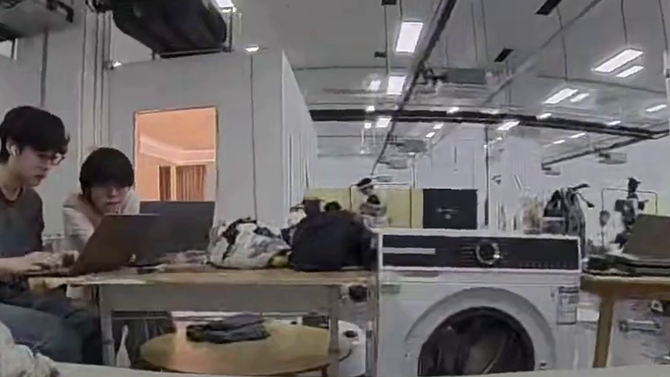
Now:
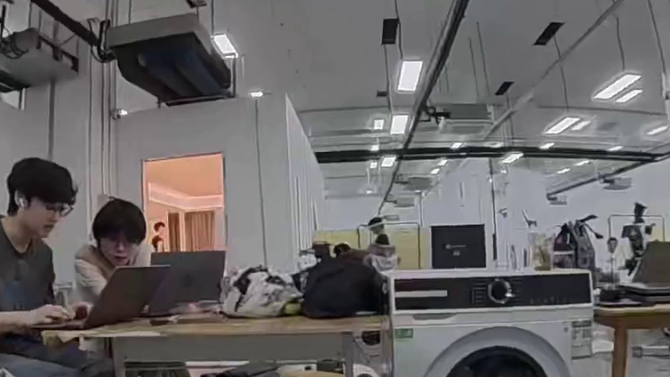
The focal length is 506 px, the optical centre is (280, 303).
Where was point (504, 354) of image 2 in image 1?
[489, 315]
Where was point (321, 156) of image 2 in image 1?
[315, 113]
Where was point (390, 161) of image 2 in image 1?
[385, 122]
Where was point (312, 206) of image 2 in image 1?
[304, 163]
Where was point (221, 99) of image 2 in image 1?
[217, 53]
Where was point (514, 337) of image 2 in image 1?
[501, 299]
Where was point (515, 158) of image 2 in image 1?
[511, 126]
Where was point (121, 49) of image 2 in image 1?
[116, 0]
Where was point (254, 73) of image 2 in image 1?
[251, 28]
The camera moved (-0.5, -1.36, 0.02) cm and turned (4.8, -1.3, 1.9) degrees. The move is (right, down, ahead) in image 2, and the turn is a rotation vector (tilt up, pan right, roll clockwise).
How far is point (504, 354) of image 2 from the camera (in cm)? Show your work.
Match in image 1: (489, 315)
Lens distortion: too large to triangulate
Estimated depth ≈ 131.9 cm
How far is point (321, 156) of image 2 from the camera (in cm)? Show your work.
Match in image 1: (315, 113)
Lens distortion: too large to triangulate
Estimated depth ≈ 800.8 cm
